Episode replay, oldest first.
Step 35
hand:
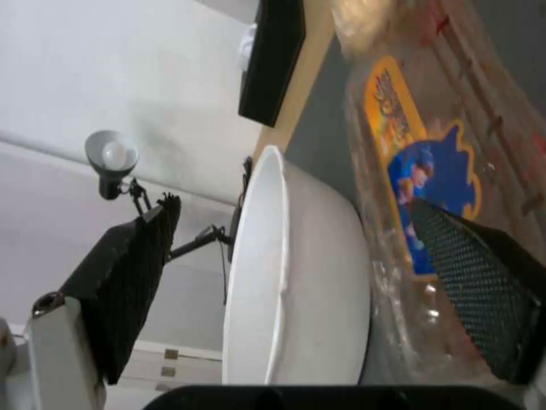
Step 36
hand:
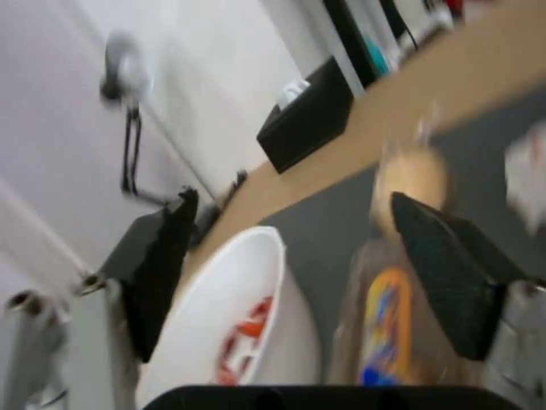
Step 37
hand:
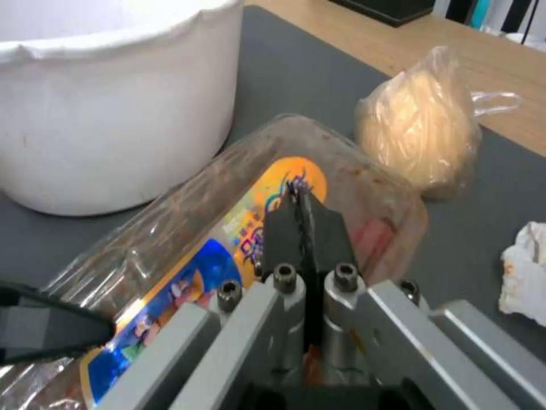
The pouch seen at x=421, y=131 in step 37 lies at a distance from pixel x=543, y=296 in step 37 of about 0.096 m.
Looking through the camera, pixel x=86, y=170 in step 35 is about 0.999 m away.
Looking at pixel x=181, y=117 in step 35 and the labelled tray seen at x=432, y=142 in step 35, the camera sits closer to the labelled tray seen at x=432, y=142 in step 35.
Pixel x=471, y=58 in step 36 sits 0.417 m from the camera.
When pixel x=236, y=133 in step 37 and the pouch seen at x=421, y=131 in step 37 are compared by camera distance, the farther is pixel x=236, y=133 in step 37.
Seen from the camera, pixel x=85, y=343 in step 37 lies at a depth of 0.106 m.
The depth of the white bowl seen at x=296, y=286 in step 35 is 0.204 m.
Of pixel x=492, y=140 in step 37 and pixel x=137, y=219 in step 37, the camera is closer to pixel x=137, y=219 in step 37.
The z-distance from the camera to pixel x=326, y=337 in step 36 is 0.302 m.
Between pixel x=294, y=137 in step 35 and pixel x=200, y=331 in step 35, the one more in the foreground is pixel x=294, y=137 in step 35.
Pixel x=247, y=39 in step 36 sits 0.739 m from the camera.
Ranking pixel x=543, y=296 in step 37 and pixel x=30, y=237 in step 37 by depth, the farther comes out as pixel x=30, y=237 in step 37.
